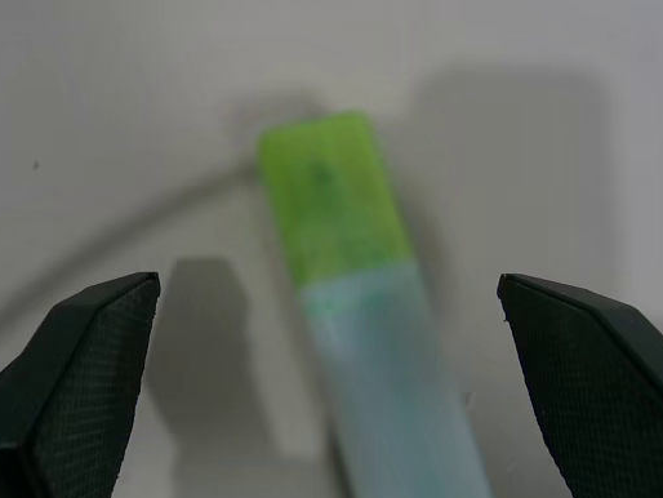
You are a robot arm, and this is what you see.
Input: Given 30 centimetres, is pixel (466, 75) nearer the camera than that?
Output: Yep
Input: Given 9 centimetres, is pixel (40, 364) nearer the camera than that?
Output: Yep
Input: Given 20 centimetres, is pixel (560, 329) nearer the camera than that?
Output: Yep
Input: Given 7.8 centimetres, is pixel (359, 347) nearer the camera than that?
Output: Nope
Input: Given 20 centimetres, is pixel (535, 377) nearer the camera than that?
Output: Yep
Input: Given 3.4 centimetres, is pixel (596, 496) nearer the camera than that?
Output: Nope
